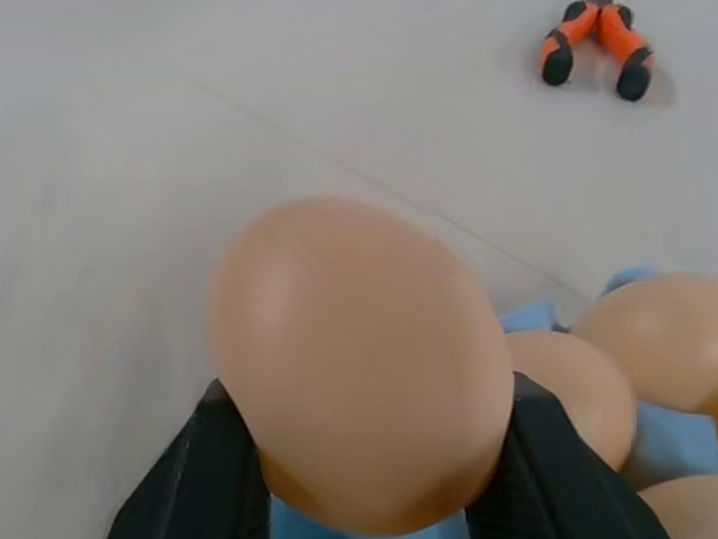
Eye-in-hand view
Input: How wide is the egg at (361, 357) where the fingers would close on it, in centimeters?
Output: It's about 3.3 centimeters across.
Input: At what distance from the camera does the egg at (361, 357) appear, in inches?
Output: Its depth is about 2.7 inches.
